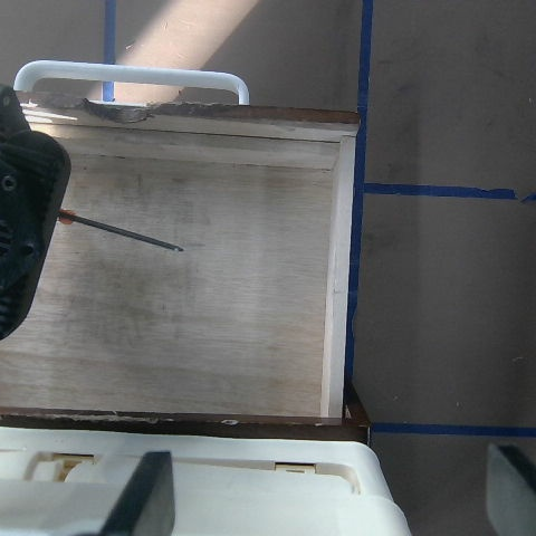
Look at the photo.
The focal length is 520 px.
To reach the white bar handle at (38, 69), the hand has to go left.
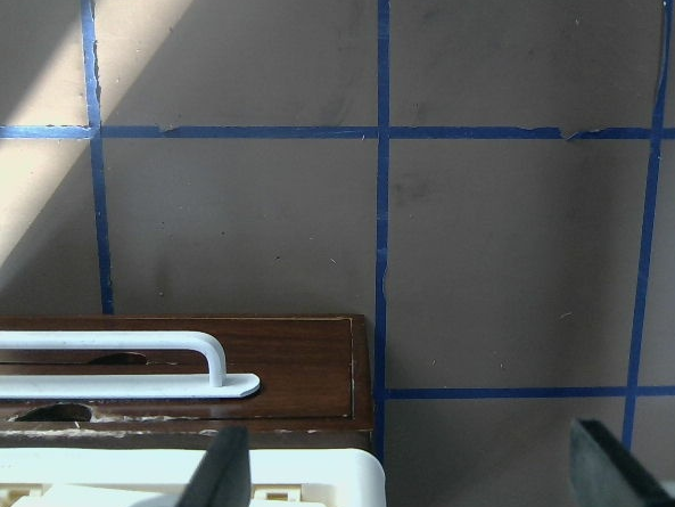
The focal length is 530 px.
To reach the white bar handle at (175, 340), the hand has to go left.
